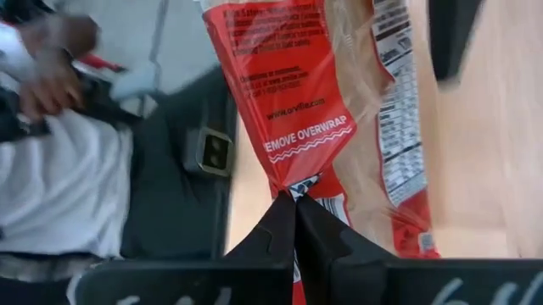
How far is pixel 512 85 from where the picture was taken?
0.620 ft

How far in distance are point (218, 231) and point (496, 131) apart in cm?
27.0

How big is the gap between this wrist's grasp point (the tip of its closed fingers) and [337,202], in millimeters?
16

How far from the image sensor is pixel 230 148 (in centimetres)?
31.9

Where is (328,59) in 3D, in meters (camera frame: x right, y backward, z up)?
(0.021, -0.099, 0.034)

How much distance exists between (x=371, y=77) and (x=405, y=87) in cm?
2.2

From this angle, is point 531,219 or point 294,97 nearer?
point 294,97

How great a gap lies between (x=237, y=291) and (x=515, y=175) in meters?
0.216

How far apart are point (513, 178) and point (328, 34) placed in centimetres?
16.8

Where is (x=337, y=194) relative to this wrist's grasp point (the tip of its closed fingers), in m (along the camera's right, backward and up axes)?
(0.016, 0.000, 0.002)

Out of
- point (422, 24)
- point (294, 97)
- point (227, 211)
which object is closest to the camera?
point (294, 97)

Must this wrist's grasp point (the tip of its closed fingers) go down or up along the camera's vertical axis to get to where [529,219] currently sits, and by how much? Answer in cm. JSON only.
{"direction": "down", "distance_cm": 2.2}

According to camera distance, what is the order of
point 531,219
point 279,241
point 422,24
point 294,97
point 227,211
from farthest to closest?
point 227,211
point 422,24
point 531,219
point 294,97
point 279,241

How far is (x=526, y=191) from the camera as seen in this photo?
0.172 m

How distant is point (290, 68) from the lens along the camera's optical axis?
9.4 centimetres

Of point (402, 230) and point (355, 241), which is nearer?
point (355, 241)

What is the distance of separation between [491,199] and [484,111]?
6.3cm

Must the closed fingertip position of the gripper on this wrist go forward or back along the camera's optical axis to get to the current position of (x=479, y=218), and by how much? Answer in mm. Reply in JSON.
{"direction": "forward", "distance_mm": 73}

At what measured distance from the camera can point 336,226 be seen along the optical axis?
0.074 metres

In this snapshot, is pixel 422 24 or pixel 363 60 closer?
pixel 363 60

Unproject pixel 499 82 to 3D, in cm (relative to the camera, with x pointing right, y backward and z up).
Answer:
(16.3, -19.3, 5.1)

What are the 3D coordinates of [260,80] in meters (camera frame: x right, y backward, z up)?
(-0.003, -0.090, 0.024)

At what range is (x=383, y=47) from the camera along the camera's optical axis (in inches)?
4.78

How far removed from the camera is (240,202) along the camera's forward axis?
307 mm

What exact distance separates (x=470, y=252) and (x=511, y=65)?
0.436 feet

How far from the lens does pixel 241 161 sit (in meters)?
0.321

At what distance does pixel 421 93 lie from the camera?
8.80 inches
